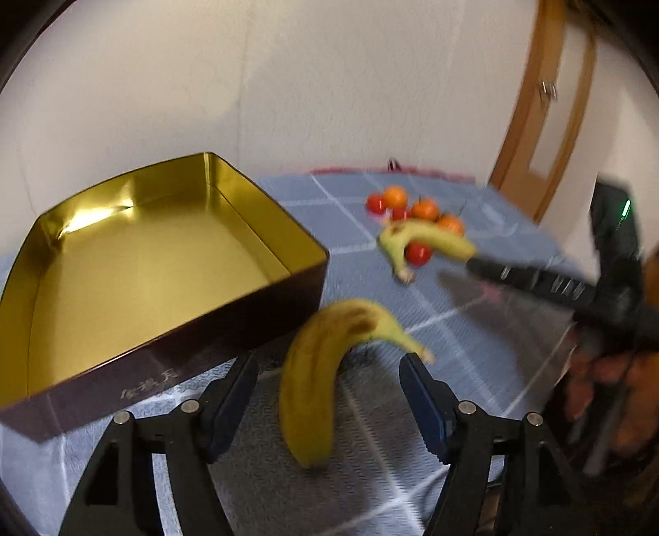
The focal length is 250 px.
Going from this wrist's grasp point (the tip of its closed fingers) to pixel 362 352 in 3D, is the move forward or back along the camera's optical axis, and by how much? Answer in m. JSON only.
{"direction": "forward", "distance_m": 0.046}

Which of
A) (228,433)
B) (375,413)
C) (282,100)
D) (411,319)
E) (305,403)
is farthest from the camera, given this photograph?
(282,100)

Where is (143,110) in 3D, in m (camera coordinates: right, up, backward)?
(-0.257, 0.247, -0.219)

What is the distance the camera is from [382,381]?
16.2cm

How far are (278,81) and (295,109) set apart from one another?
0.190 ft

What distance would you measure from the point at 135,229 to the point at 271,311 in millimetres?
224

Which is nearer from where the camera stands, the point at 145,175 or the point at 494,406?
the point at 494,406

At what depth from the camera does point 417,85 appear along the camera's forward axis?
1.190ft

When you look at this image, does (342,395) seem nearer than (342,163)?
Yes

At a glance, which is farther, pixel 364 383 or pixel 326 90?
pixel 326 90

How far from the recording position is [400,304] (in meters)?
0.22

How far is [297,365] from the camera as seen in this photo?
133 mm

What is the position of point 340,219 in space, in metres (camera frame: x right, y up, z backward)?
(0.017, 0.083, -0.305)

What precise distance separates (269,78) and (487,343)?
439 millimetres

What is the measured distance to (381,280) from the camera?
23.6 centimetres

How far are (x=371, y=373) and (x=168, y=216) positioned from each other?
0.28 metres

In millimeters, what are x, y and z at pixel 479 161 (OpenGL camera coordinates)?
(458, 376, -595)

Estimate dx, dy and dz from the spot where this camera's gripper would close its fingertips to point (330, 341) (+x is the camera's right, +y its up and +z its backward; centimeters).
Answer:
(0.2, 0.3, -1.7)

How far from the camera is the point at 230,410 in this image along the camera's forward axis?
7.6cm

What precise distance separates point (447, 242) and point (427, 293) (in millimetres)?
76

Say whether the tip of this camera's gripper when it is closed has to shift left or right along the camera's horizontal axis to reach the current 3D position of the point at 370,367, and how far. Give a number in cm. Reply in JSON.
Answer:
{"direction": "right", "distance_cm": 3.1}

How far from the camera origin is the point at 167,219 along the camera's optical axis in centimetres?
25.2

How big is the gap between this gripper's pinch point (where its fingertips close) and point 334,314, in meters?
0.04

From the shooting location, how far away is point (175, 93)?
0.747 feet

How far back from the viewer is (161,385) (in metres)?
0.12

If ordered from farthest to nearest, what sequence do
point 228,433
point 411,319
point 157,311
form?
point 411,319 → point 157,311 → point 228,433

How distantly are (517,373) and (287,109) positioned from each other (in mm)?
458
